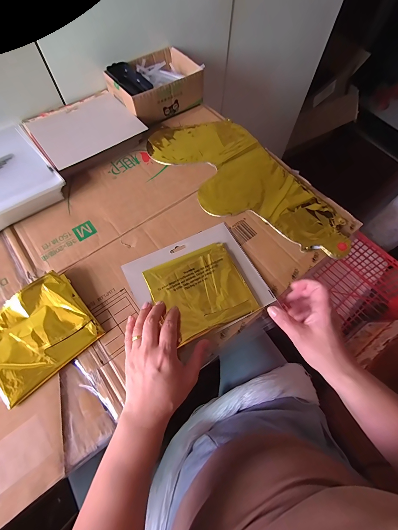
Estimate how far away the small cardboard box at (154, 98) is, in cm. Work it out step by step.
Edge pixels: (117, 98), (203, 65)
Actual size ≈ 21.1 cm
Size in the image = √((203 - 117)² + (98 - 65)²) = 92 px
Focal length ≈ 250 px
Depth = focal length · actual size / size in the image = 250 · 21.1 / 92 = 57.3 cm
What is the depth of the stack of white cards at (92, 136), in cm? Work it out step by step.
Edge pixels: (39, 150), (126, 108)
Actual size ≈ 20.4 cm
Size in the image = √((126 - 39)² + (150 - 108)²) = 97 px
Depth = focal length · actual size / size in the image = 250 · 20.4 / 97 = 52.6 cm
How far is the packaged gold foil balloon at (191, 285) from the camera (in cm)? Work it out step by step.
Edge pixels: (157, 250), (222, 344)
Actual size ≈ 18.4 cm
Size in the image = √((222 - 157)² + (344 - 250)²) = 114 px
Depth = focal length · actual size / size in the image = 250 · 18.4 / 114 = 40.4 cm
